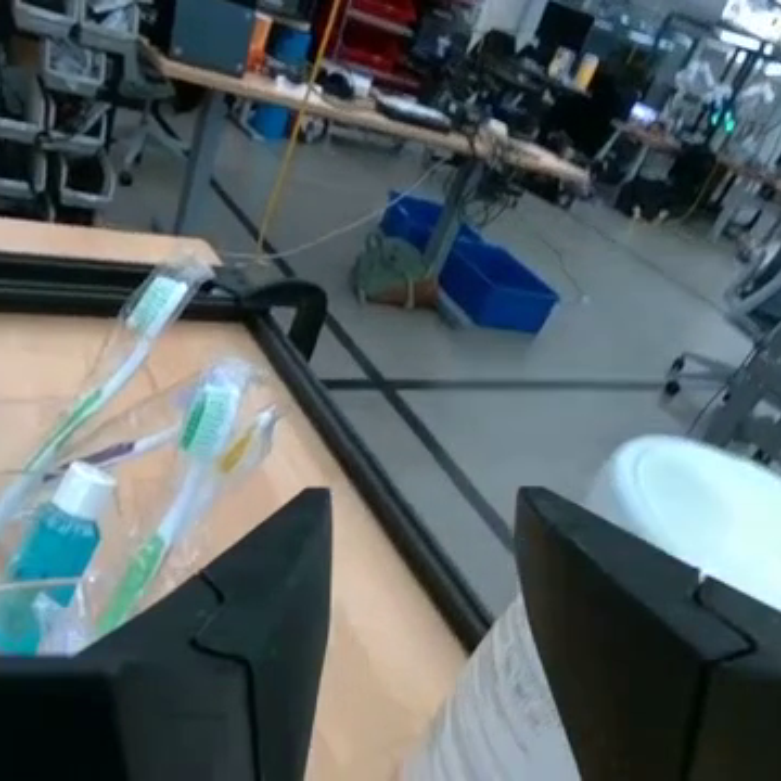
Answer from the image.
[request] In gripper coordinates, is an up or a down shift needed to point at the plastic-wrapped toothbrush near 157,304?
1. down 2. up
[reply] 1.
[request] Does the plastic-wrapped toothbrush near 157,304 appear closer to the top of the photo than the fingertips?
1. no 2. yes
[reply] 2.
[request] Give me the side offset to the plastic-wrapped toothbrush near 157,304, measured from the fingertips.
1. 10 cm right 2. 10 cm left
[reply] 2.
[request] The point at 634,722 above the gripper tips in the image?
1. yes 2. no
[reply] 2.
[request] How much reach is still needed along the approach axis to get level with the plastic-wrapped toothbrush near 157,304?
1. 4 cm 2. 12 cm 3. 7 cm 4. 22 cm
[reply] 4.
